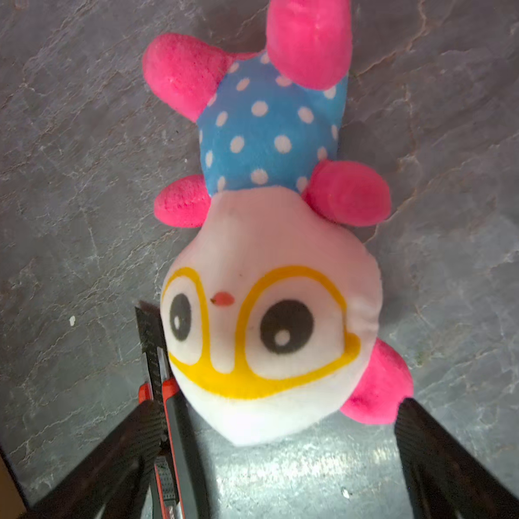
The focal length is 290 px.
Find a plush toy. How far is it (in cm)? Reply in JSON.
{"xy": [271, 299], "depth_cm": 11.6}
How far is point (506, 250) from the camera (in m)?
0.177
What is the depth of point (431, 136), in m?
0.185
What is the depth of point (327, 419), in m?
0.196
